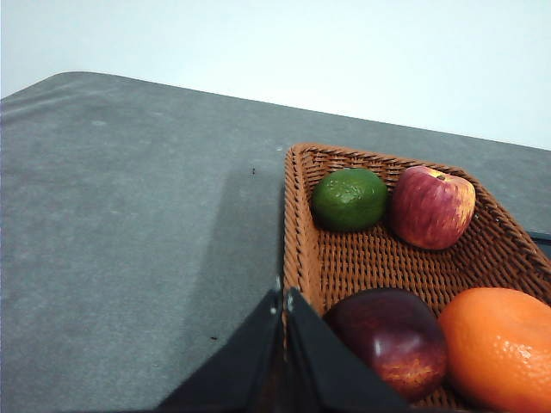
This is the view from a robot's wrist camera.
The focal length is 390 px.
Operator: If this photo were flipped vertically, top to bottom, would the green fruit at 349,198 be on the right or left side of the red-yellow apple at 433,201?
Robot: Left.
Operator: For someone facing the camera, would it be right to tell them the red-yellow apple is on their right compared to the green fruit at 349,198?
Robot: No.
